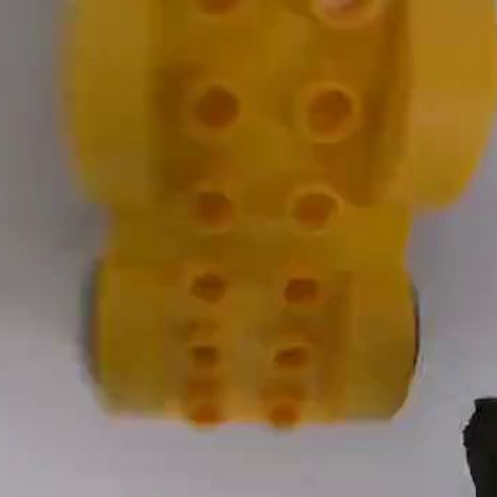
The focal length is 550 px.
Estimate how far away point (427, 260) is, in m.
0.125
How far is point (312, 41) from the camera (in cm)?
7.8
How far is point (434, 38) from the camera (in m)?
0.072
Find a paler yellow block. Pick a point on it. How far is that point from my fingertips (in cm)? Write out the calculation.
Where the fingertips would meet: pixel (202, 431), depth: about 9.5 cm
Paler yellow block: pixel (283, 78), depth: about 8.1 cm
Forward = object depth - fingertip depth = 8.1 - 9.5 = -1.4 cm
Right of the fingertips: about 1.2 cm
Down from the fingertips: about -5.7 cm
Distance = sqrt(forward^2 + right^2 + down^2) = sqrt((-1.4)^2 + 1.2^2 + (-5.7)^2) = 6.0 cm
